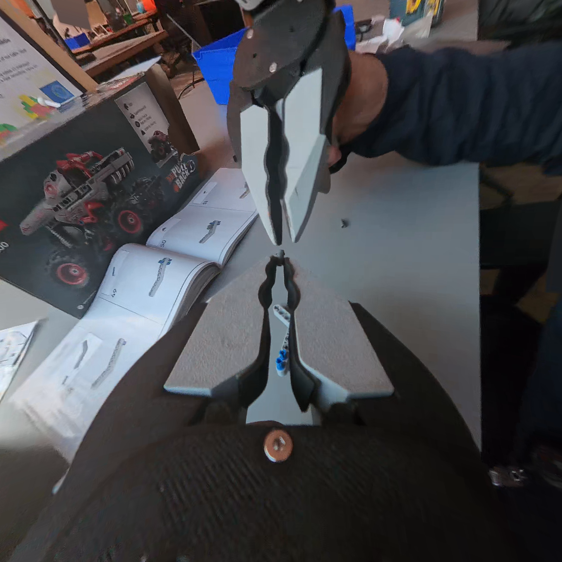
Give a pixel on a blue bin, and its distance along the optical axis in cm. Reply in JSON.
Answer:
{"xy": [216, 70], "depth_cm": 52.3}

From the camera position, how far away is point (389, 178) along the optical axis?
293 millimetres

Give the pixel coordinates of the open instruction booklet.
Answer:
(188, 252)

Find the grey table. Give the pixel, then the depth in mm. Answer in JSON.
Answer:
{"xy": [395, 273], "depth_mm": 216}

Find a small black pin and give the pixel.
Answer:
(280, 253)

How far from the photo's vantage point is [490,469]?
212mm

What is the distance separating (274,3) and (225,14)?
3349mm

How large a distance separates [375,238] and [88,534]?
258 millimetres

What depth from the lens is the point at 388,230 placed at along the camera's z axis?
24.7 centimetres

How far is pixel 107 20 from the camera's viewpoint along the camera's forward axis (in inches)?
132.55

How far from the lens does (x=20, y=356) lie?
0.253 metres

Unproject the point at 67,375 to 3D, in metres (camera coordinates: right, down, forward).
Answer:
(-0.201, 0.089, 0.222)

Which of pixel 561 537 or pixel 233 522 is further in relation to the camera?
pixel 561 537

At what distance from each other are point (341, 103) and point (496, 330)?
0.311 metres

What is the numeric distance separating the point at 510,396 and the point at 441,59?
326 mm

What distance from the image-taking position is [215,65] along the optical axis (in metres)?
0.516

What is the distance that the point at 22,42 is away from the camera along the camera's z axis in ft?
1.034

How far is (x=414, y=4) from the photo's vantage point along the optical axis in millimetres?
582

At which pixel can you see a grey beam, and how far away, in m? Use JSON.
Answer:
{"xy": [280, 313], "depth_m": 0.214}

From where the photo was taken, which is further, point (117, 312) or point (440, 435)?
point (117, 312)

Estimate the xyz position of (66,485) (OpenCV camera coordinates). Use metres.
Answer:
(-0.043, 0.041, 0.047)

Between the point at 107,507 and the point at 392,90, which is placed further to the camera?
the point at 392,90
